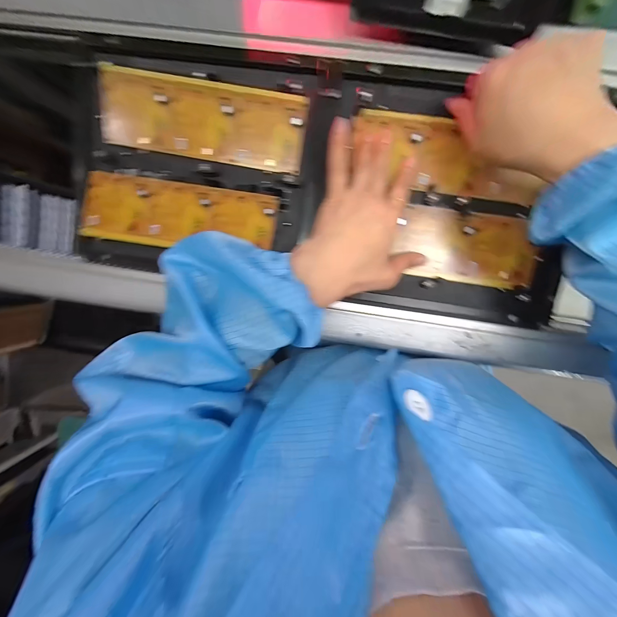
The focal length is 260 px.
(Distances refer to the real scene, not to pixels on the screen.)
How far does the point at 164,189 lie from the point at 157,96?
87 mm

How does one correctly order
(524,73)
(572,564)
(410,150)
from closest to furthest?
1. (572,564)
2. (524,73)
3. (410,150)

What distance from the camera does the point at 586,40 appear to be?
18.2 centimetres

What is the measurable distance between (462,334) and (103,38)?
48.1 cm

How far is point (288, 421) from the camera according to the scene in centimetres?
19.8

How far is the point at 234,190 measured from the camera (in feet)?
0.955

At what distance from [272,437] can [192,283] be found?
0.139 meters

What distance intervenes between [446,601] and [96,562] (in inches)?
6.89

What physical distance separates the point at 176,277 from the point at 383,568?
236 mm

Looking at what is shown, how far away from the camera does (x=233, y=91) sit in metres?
0.260

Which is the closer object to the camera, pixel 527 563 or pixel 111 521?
pixel 527 563

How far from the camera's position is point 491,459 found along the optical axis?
155 millimetres

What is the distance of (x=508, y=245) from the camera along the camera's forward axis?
0.279 meters

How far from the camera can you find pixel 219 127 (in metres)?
0.273

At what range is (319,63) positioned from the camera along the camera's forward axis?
0.258 m

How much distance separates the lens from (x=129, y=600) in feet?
0.424

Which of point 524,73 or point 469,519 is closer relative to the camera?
point 469,519

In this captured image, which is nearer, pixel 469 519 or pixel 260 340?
pixel 469 519

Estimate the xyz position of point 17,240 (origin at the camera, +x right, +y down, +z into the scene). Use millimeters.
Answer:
(-495, -115, 444)

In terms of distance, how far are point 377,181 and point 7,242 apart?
23.15 inches

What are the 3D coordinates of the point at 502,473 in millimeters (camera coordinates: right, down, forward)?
(111, 95, 150)

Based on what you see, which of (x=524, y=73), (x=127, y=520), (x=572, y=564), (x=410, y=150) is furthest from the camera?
(x=410, y=150)

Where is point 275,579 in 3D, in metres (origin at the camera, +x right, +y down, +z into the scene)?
(-0.015, 0.125, 0.121)
